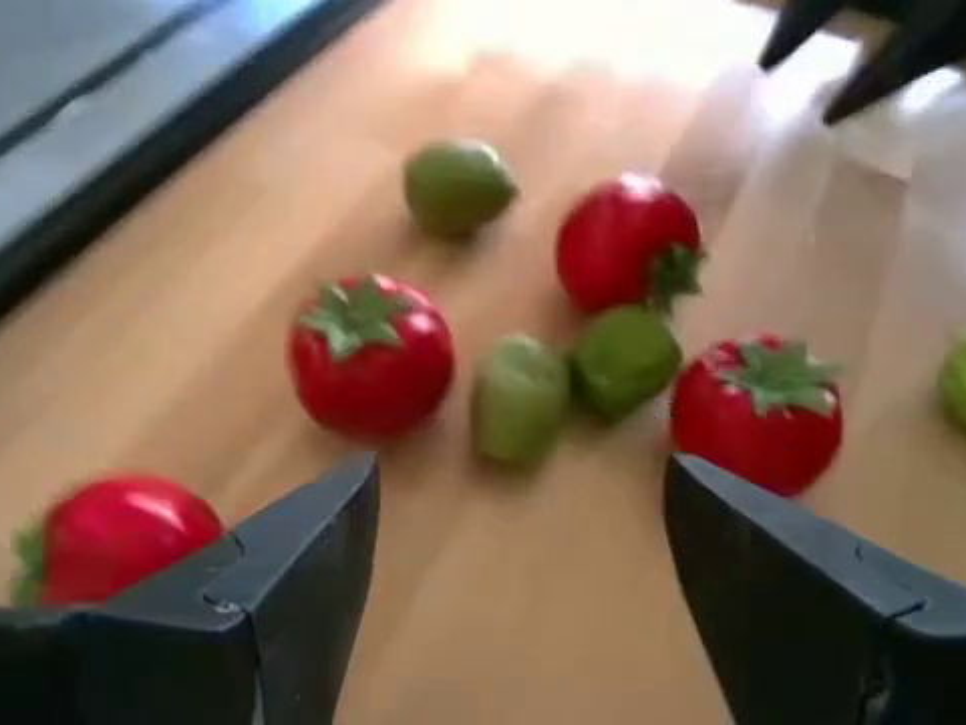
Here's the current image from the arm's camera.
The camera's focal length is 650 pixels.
Question: Sweeping your eyes across from the right edge, would the tomato at (x=757, y=395) be seen after or before the midpoint?
Answer: Before.

Question: Which side of the frame, right or left, would you cut away to lose the round green fruit at (x=457, y=182) while keeping the tomato at (x=757, y=395)?
Answer: Left.

